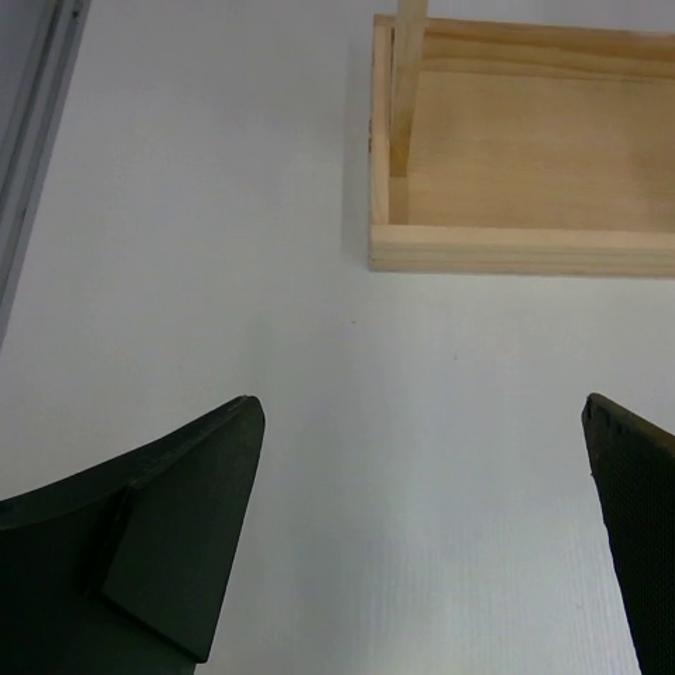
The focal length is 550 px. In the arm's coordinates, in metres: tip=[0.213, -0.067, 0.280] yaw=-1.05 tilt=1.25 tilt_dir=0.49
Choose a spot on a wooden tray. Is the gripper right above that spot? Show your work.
Wooden tray: pixel (536, 151)
Going straight down, the gripper lands at: (387, 502)
Error right in the image ≈ 0.132 m
Error up in the image ≈ 0.319 m
Image right, in the arm's axes = (cos(yaw), sin(yaw)) = (cos(-1.05), sin(-1.05)) = (0.498, -0.867)
Image up, in the arm's axes = (-sin(yaw), cos(yaw)) = (0.867, 0.498)
Move = error right × image right + error up × image up = 0.132 × (0.498, -0.867) + 0.319 × (0.867, 0.498) = (0.342, 0.044) m
Goal = tip + move = (0.213, -0.067) + (0.342, 0.044) = (0.555, -0.023) m
Length of the move = √(0.342² + 0.044²) = 0.345 m
Lined up (within 0.02 m)? 0.345 ≥ 0.02, so no
